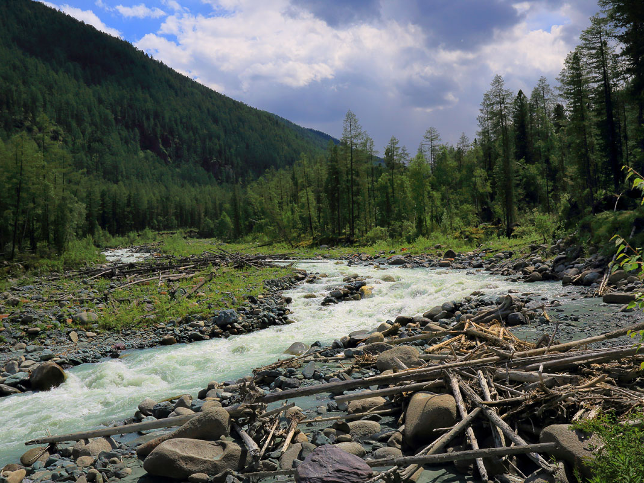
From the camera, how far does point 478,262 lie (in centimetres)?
2535

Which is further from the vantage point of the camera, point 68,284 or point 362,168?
point 362,168

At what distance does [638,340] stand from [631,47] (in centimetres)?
2436

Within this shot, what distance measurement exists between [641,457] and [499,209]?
4489 cm

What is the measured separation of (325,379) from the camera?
27.1 ft

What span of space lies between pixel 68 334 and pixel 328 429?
11585mm

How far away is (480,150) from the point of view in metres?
55.5

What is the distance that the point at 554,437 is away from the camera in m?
4.00

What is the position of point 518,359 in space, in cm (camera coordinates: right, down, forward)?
(288, 173, 557)

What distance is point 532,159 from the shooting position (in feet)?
168

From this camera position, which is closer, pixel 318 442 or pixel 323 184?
pixel 318 442

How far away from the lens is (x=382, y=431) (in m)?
5.77

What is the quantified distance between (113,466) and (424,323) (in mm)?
9056

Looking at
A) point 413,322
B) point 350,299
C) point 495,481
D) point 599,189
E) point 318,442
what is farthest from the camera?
point 599,189

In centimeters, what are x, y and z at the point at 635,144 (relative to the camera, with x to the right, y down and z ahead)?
(2666, -824, 3212)

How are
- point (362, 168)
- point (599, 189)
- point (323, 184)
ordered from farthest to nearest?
1. point (323, 184)
2. point (362, 168)
3. point (599, 189)

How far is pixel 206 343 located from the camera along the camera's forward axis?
41.8 ft

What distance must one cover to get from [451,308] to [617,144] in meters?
27.2

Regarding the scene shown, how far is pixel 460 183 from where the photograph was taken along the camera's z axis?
58.3 m

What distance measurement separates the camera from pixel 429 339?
949 centimetres

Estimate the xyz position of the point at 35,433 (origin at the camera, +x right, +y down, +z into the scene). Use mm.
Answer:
(-5212, 3507, 7117)

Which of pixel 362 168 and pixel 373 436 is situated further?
pixel 362 168

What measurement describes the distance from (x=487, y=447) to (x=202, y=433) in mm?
3833
